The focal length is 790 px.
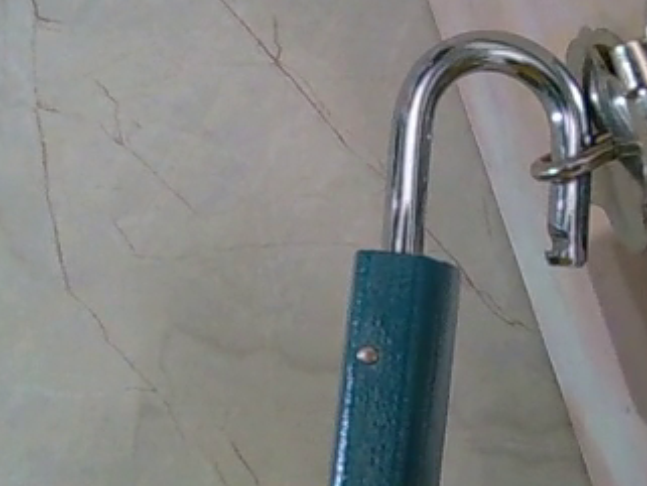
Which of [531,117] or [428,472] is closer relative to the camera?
[428,472]

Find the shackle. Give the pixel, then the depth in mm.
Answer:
[478,49], 78 mm

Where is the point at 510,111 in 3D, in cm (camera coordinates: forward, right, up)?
(11.6, 2.8, 1.9)

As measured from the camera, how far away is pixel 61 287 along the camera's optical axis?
0.130 meters

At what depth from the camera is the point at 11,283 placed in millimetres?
129

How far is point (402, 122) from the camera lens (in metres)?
0.081

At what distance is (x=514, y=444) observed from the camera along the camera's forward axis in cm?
13.5

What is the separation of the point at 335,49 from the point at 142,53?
0.107 ft

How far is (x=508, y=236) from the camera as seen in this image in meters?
0.137

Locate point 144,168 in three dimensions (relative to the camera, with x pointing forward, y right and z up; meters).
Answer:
(0.132, -0.030, 0.012)

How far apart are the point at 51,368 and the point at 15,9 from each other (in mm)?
59

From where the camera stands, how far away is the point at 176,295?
0.132 meters

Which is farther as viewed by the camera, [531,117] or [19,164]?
[19,164]

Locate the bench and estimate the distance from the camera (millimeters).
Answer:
(21,160), 131 millimeters

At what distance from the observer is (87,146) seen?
0.432 feet

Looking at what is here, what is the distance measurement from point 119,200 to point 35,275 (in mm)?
18

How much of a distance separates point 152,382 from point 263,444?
21 mm

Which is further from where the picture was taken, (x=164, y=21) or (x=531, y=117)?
(x=164, y=21)

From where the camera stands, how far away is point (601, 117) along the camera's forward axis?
0.071 m

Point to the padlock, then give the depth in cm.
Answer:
(394,382), 7.6 cm
